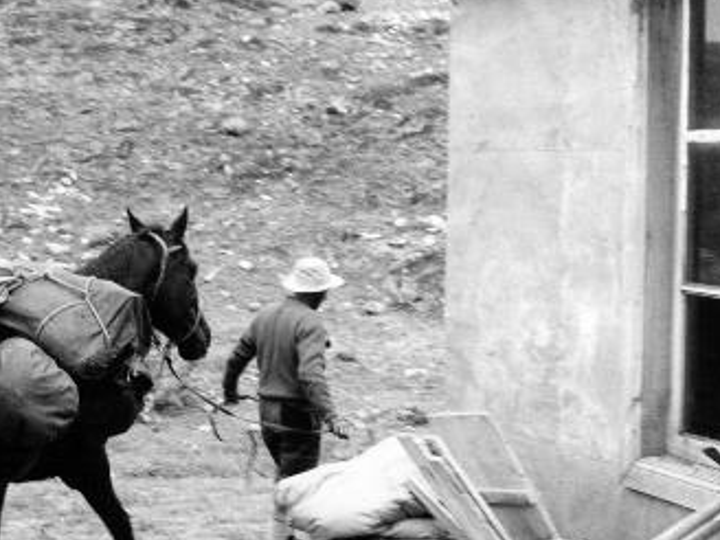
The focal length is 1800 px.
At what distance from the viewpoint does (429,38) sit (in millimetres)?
23198

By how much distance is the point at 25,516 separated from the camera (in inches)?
451

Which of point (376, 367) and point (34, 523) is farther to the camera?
point (376, 367)

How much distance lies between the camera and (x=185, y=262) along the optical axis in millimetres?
9201

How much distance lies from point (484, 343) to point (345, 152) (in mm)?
13567

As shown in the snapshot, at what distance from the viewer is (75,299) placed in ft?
26.2

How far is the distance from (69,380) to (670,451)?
271 centimetres

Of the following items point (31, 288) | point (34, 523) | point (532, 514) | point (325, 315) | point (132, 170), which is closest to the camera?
point (532, 514)

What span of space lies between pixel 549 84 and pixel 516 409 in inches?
49.2

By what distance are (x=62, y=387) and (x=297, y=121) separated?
13717 mm

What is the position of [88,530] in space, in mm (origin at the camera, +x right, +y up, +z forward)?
(-1686, -1619, 11124)

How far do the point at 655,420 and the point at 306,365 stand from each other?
3.13 metres

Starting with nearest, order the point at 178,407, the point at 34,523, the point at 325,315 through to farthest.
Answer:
the point at 34,523 → the point at 178,407 → the point at 325,315

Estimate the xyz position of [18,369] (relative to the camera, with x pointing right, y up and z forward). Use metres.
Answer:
(-1.44, -0.42, 7.52)

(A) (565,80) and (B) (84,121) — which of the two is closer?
(A) (565,80)

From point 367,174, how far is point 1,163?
413cm

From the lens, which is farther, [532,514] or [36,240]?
[36,240]

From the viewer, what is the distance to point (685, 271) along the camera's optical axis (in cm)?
620

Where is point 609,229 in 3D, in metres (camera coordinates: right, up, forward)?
(0.87, 0.14, 6.37)

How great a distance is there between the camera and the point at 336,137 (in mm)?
20950

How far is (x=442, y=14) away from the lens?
2418cm

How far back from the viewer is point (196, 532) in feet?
36.4

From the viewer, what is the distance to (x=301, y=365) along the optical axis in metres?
9.11
